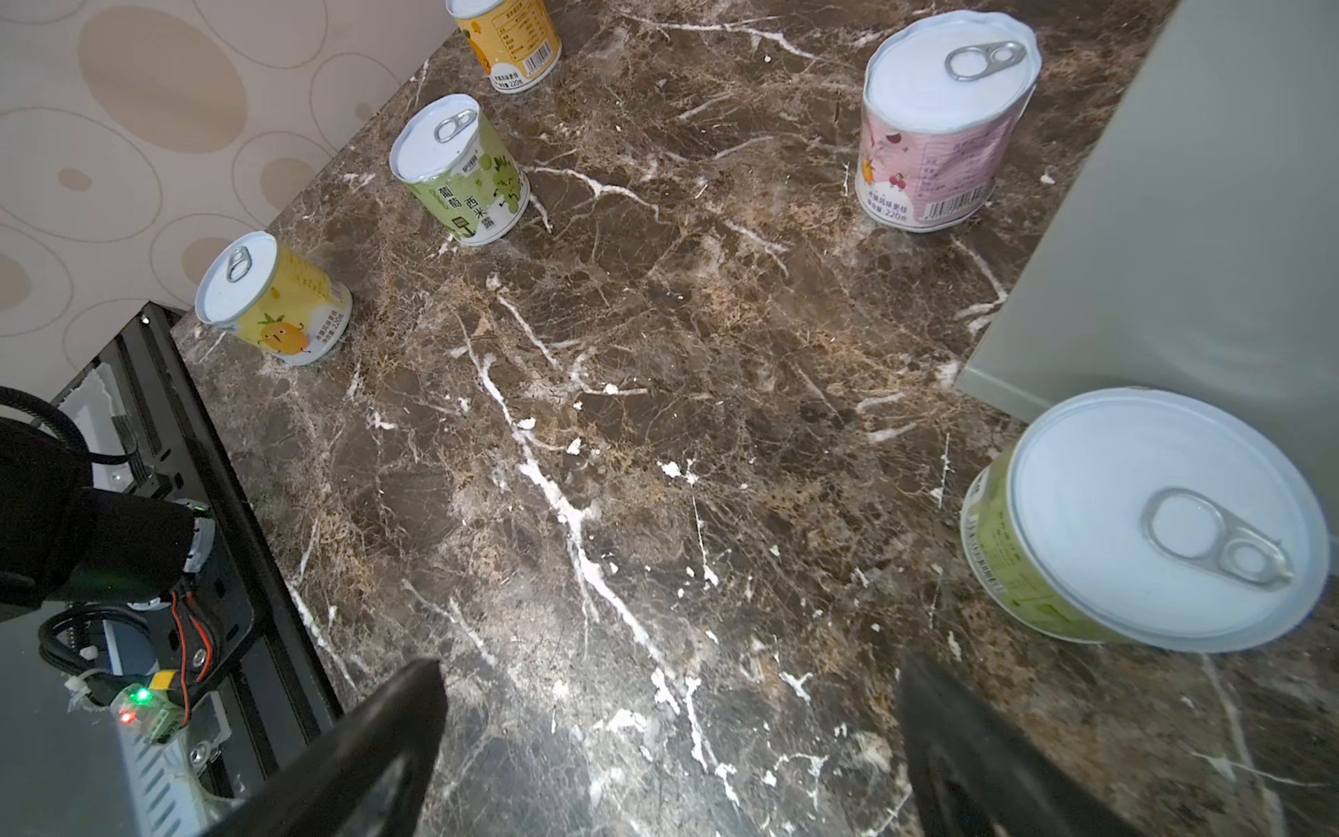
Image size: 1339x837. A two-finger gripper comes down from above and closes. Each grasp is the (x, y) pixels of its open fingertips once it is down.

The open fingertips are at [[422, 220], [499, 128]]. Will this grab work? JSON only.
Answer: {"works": true}

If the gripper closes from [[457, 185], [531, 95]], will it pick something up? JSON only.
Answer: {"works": false, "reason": "finger_hits_object"}

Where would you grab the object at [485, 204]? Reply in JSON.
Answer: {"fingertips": [[418, 215], [510, 134]]}

